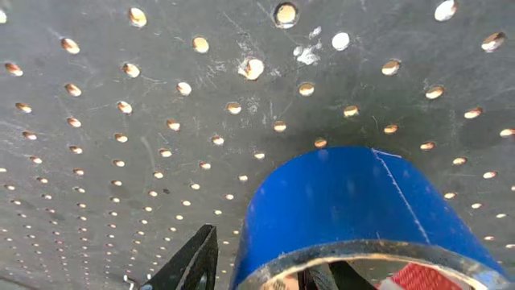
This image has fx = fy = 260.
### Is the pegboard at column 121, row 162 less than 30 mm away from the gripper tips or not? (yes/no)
No

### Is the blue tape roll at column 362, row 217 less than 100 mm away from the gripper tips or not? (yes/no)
Yes

